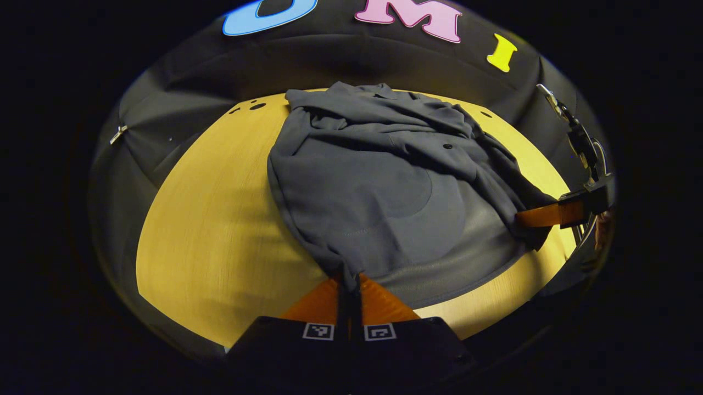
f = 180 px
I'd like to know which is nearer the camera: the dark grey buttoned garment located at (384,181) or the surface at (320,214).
The surface at (320,214) is closer to the camera.

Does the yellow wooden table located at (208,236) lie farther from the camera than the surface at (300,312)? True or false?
true

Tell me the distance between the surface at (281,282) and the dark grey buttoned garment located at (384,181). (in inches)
Roughly 6.2 inches in a straight line.

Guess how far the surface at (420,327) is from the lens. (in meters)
Close to 0.056 meters.

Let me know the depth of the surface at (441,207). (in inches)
Looks like 6.8 inches.

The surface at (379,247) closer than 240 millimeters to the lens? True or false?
true

